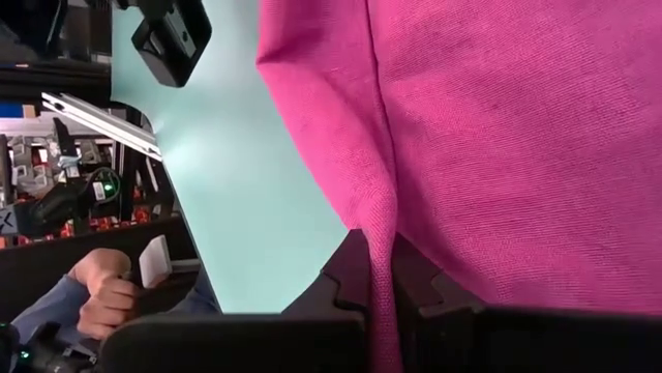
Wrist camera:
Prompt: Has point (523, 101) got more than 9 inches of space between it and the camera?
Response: No.

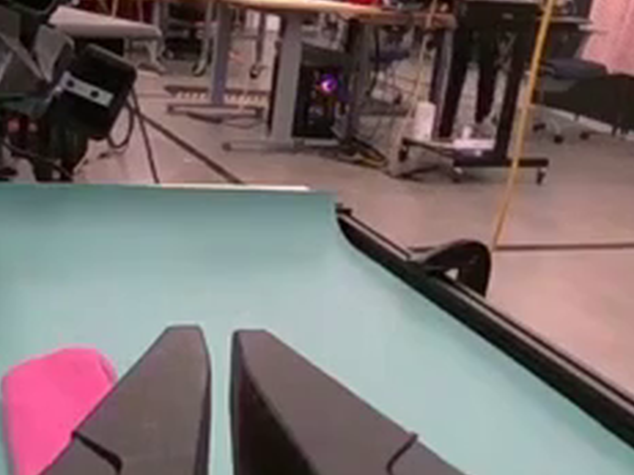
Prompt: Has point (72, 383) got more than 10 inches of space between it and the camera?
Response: Yes.

